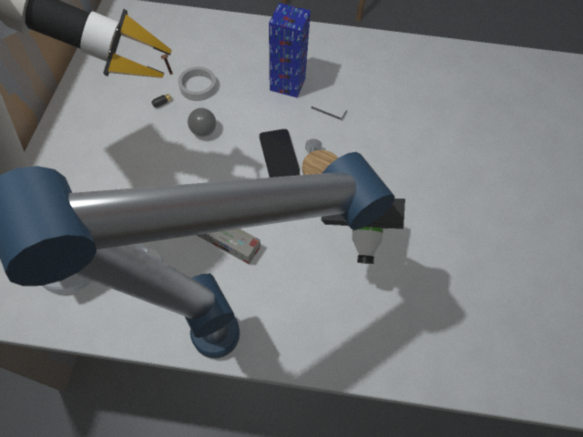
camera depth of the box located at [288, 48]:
42 inches.
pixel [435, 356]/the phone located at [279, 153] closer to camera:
Pixel [435, 356].
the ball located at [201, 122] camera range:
42 inches.
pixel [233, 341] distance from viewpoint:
34 inches.
